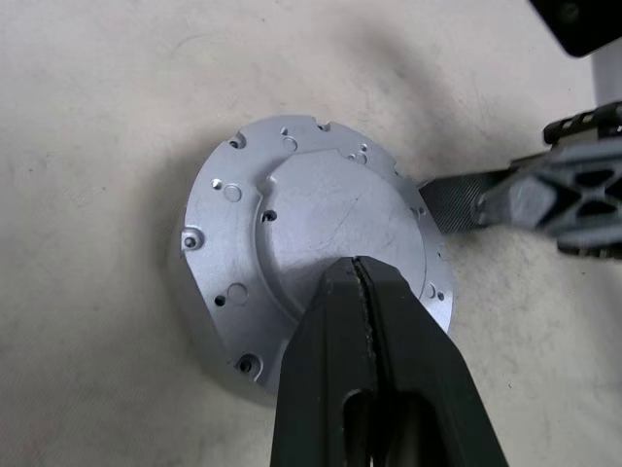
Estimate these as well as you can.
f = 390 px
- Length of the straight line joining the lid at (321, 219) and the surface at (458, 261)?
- 4.1 inches
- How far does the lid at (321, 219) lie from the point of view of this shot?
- 4.5 inches
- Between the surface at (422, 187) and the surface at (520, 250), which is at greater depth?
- The surface at (520, 250)
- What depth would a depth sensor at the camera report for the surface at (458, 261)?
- 7.5 inches
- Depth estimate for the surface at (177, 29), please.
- 6.1 inches
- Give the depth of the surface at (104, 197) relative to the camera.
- 4.7 inches
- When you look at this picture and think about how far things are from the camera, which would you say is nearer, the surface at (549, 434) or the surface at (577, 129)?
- The surface at (577, 129)
